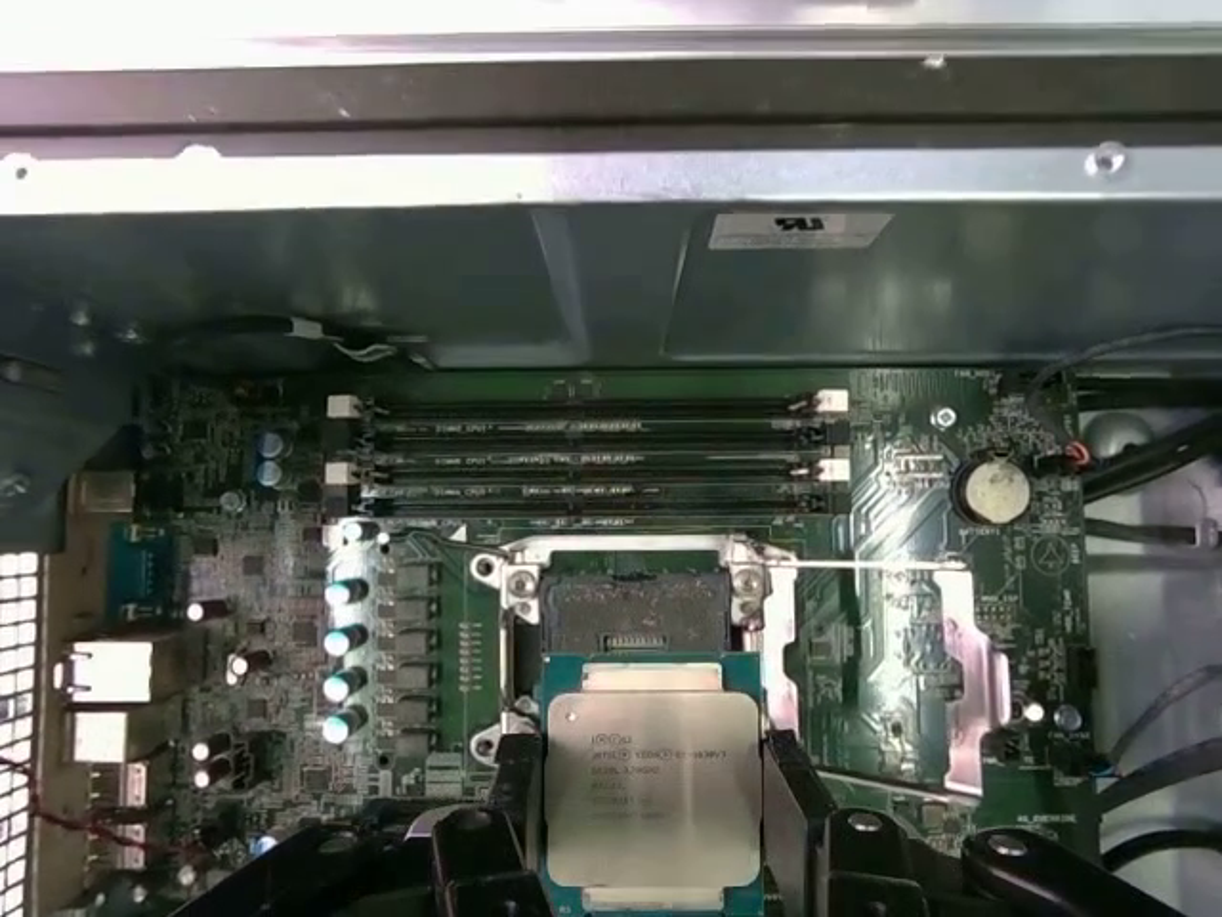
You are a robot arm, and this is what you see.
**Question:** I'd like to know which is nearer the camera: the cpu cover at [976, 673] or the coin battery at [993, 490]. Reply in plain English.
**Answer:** That's the cpu cover.

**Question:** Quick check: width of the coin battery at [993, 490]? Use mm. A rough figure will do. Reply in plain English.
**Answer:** Around 23 millimetres, I'd say.

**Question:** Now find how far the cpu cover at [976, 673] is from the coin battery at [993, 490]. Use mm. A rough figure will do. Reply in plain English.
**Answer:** About 69 millimetres apart.

